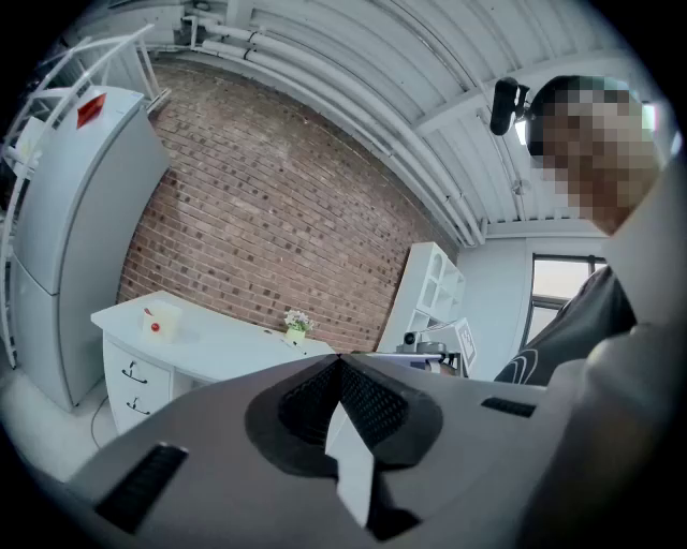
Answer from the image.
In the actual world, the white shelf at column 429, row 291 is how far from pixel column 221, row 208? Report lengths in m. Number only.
1.794
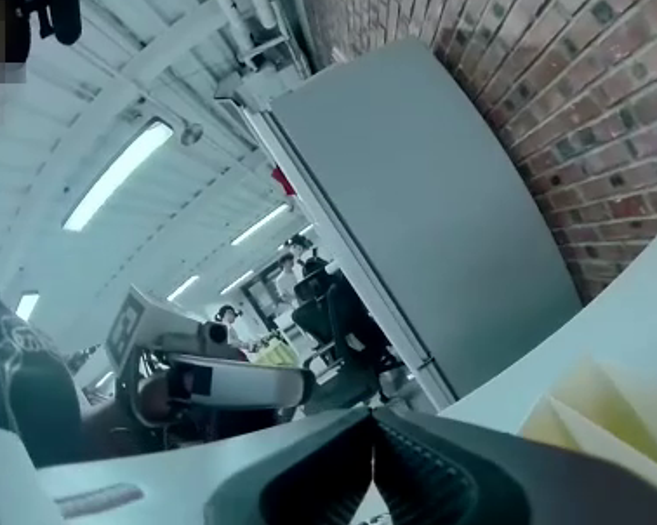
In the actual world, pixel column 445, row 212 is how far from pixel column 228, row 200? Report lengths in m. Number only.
3.397
